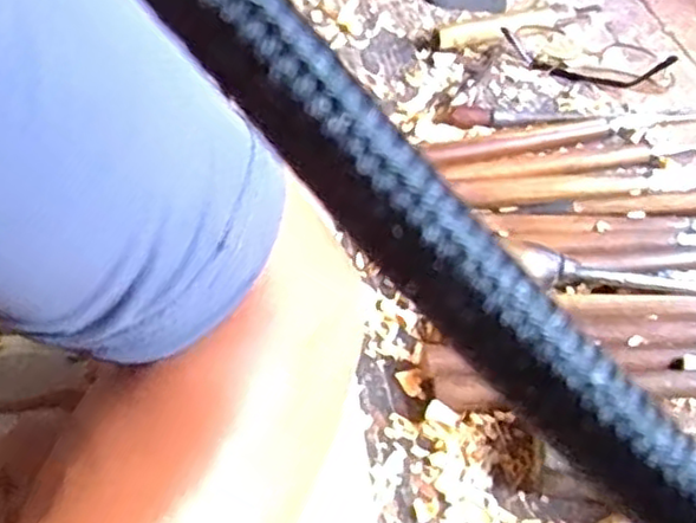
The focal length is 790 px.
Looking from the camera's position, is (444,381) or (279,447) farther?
(444,381)

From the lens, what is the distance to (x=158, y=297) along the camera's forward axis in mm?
235

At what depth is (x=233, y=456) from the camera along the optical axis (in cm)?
23.9

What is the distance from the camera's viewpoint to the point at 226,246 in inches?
9.52

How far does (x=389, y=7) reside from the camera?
2.195 ft

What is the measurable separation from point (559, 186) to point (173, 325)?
1.039ft

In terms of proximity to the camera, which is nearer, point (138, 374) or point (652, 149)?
point (138, 374)

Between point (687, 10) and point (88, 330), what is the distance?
604mm

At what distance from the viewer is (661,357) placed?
39.4cm

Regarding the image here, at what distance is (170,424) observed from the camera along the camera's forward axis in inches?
9.45

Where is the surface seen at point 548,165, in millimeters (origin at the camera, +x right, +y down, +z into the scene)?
(130, -62, 511)

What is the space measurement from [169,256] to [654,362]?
0.881 ft

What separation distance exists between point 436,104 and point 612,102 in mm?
127

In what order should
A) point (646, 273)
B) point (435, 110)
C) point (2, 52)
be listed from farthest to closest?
1. point (435, 110)
2. point (646, 273)
3. point (2, 52)

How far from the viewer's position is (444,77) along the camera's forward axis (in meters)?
0.594

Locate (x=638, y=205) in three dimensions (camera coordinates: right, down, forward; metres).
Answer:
(0.177, -0.034, 0.478)

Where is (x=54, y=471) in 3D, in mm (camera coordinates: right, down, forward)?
(-91, 65, 248)

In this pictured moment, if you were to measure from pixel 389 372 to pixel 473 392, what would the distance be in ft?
0.158

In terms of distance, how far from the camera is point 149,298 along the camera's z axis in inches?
9.17

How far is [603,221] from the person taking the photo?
1.538 feet

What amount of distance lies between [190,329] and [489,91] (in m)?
0.401

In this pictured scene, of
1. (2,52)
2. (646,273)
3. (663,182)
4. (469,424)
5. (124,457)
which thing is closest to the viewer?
(2,52)

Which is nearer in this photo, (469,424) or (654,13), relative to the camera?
(469,424)
